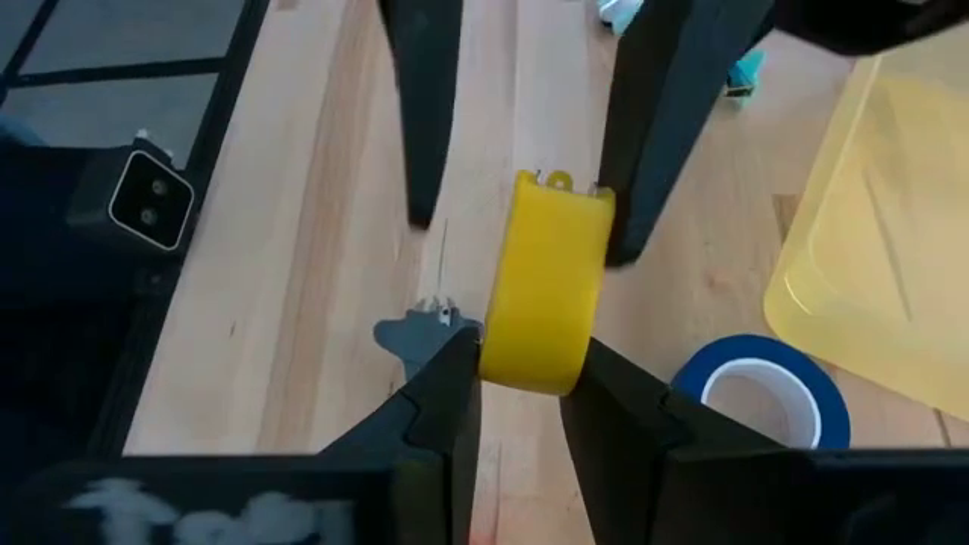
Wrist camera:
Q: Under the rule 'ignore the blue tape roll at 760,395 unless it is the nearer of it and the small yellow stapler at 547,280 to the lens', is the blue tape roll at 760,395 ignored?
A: yes
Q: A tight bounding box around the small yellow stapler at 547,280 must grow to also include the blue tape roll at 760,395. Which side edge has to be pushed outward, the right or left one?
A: right
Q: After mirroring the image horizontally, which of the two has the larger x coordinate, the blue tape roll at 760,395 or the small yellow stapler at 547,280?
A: the small yellow stapler
